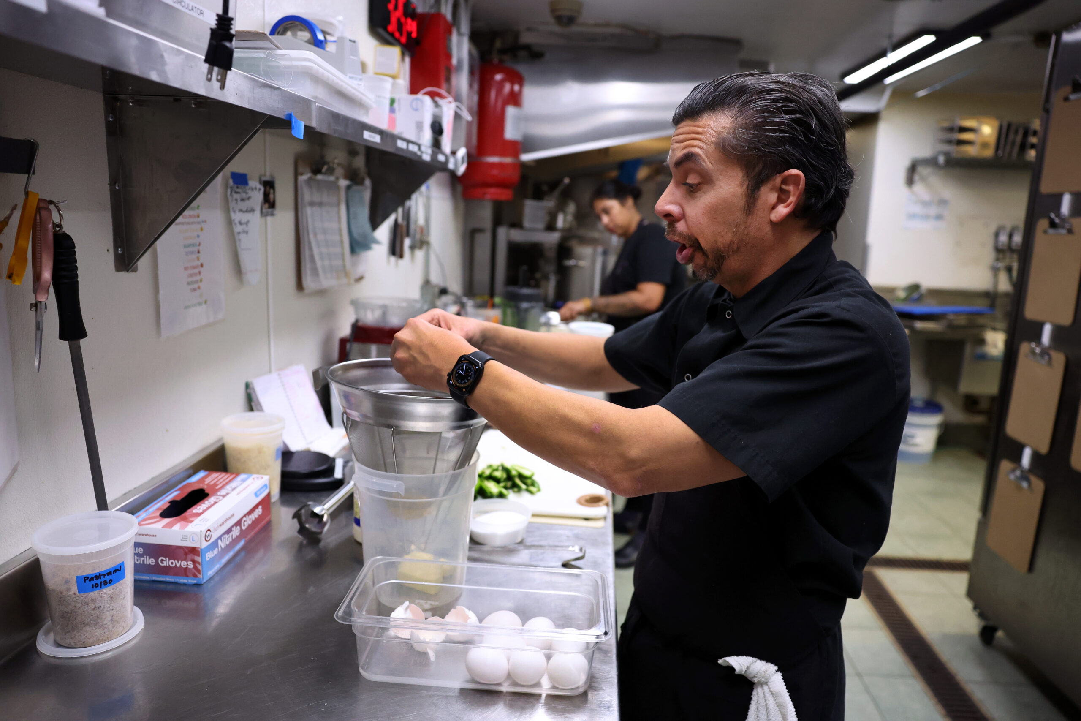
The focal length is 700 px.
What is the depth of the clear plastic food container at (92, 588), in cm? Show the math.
Opposite edges: (87, 511), (86, 647)
True span ≈ 19.2 cm
Span in pixels = sqrt((87 - 86)^2 + (647 - 511)^2) = 136 px
Distance = focal length * true span / span in pixels = 700 * 19.2 / 136 = 98.8 cm
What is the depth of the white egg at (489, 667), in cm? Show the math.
Opposite edges: (465, 666), (508, 666)
True span ≈ 5.9 cm
Span in pixels = 508 - 465 = 43 px
Distance = focal length * true span / span in pixels = 700 * 5.9 / 43 = 96.0 cm
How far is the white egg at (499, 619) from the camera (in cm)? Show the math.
Opposite edges: (482, 620), (522, 624)
True span ≈ 6.0 cm
Span in pixels = sqrt((522 - 482)^2 + (624 - 620)^2) = 40 px
Distance = focal length * true span / span in pixels = 700 * 6.0 / 40 = 105.0 cm
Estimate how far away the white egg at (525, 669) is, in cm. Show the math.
Opposite edges: (508, 667), (546, 667)
True span ≈ 5.2 cm
Span in pixels = 546 - 508 = 38 px
Distance = focal length * true span / span in pixels = 700 * 5.2 / 38 = 95.8 cm
